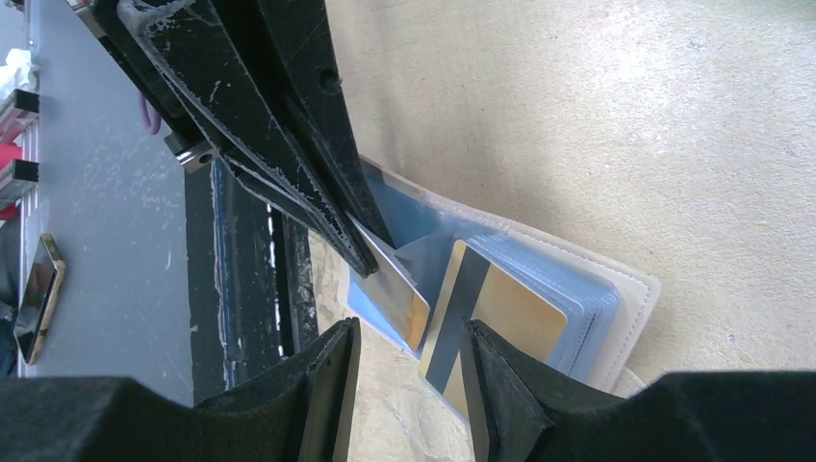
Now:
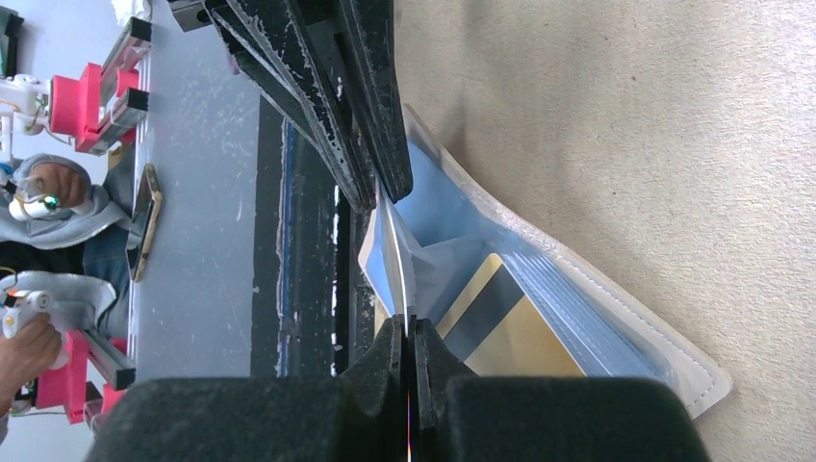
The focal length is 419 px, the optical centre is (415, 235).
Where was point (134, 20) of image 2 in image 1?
[18, 92]
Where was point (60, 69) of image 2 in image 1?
out of view
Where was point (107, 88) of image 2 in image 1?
out of view
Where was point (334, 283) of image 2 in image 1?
[276, 301]
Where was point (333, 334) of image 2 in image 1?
[280, 347]
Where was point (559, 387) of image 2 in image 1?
on the gripper
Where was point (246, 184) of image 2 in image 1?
[174, 233]
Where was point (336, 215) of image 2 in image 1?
[271, 242]
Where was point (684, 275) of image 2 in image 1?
[531, 228]
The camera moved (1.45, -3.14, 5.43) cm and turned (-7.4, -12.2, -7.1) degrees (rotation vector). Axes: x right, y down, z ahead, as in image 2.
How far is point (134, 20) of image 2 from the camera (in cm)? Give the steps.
Same point in image 1: (18, 92)
Lens distortion: small
With the camera's turn undone = (18, 92) rotated by (7.4, 12.2, 7.1) degrees = (165, 17)
Parallax in x = 165 - 134 = 31 px
Pixels from centre = 165 - 415 = -250 px
Depth = (focal length * move right - pixels from centre * move ahead) / parallax = (419 * 1.45 - (-250) * 5.43) / 31 = (607.55 - (-1357.5)) / 31 = 1965.05 / 31 = 63.4 cm
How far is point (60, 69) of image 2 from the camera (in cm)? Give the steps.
Same point in image 1: out of view, so can't triangulate
Estimated depth: about 188.1 cm
